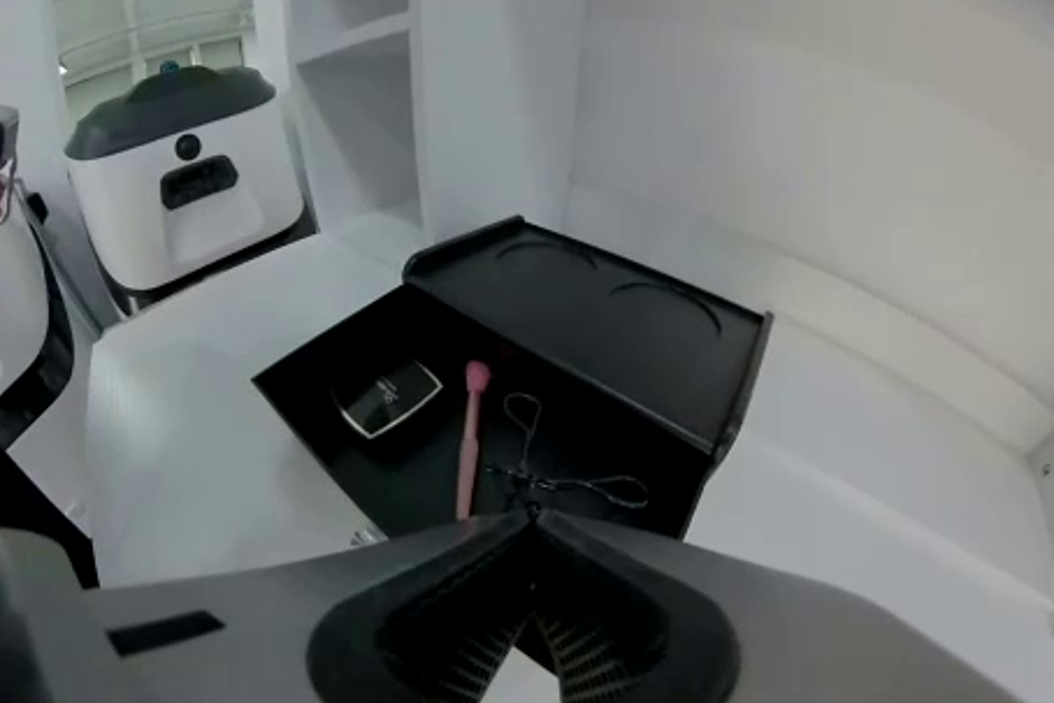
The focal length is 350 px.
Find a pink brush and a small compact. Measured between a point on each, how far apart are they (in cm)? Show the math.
Pink brush: pixel (472, 435), depth ≈ 21.6 cm
Small compact: pixel (393, 395), depth ≈ 22.3 cm
Difference across the image ≈ 6.0 cm
Depth difference = 22.3 - 21.6 = 0.7 cm
Distance = √(difference across the image² + depth difference²) = √(6.0² + 0.7²) = 6.0 cm
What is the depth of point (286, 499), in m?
0.18
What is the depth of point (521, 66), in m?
0.28
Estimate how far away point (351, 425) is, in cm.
20.4
